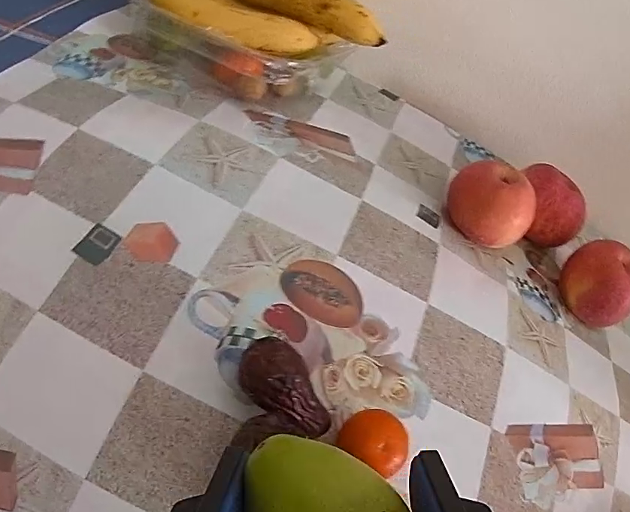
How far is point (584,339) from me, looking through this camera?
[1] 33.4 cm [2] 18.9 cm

1

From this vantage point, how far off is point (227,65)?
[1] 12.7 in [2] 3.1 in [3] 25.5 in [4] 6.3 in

1

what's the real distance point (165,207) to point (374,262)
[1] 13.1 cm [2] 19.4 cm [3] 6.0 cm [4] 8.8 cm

1

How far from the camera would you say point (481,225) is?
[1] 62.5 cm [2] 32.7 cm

2

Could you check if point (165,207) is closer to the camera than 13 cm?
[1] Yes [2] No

2

